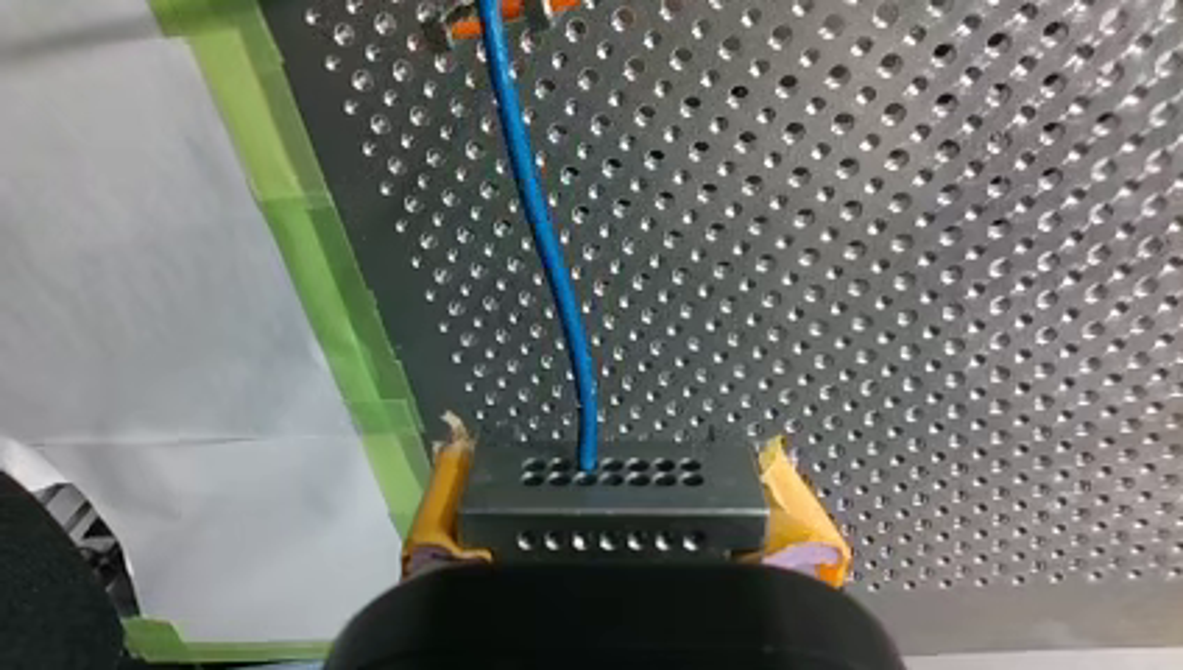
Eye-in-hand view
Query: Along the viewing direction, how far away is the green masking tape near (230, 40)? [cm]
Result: 37.4 cm
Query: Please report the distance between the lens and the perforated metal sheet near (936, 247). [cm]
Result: 37.7 cm
